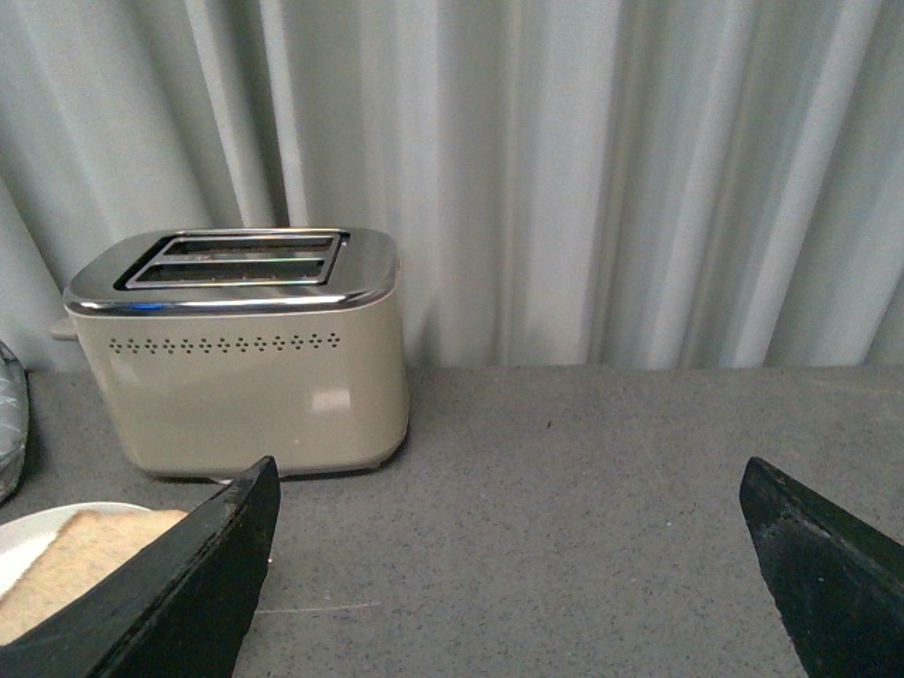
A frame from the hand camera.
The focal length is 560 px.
When adding a border on one side to centre the toaster located at [243, 345], which side is left without a border, right or left?
Answer:
right
Viewing the camera frame correctly, on which side of the gripper is the toaster located at [243, 345], right or left?
Answer:
left
If you counted objects on each side of the photo's vertical midline, which side's count, left or right, would include the bread located at [117, 540]?
Answer:
left
Would taping a card over the right half of the image leave the bread located at [117, 540] mostly uncovered?
Answer:
yes
